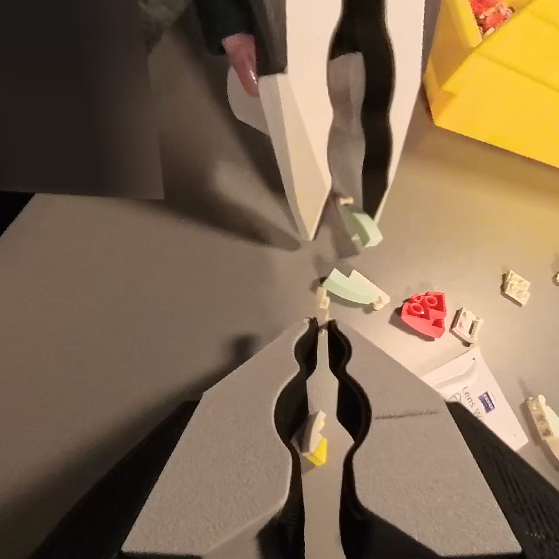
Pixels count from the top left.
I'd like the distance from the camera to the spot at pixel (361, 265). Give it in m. 0.207
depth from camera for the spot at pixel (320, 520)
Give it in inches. 5.4
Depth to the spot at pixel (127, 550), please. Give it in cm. 6.1
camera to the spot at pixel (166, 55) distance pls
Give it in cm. 22.7
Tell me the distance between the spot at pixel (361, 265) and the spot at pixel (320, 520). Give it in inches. 4.7
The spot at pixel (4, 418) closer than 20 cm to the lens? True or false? true
